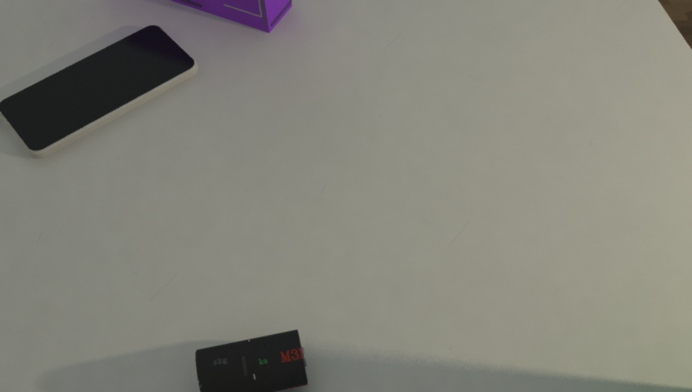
Kindly provide the distance between the battery at column 253, row 364 and pixel column 42, row 118. I need it in meters.
0.285
Can you tell how far the battery at column 253, row 364 is from the camera? I need it in meters.
0.454
From where this photo was taken, how far away is pixel column 42, row 118? I need it in meters.
0.611
How far is pixel column 263, row 273 from me, looking through this camera? I need it in meters.
0.529
camera to pixel column 114, row 92 distance pls
I need it in meters.
0.626
Out of pixel column 149, row 95 and pixel column 395, row 340, which one is the farther away?
pixel column 149, row 95
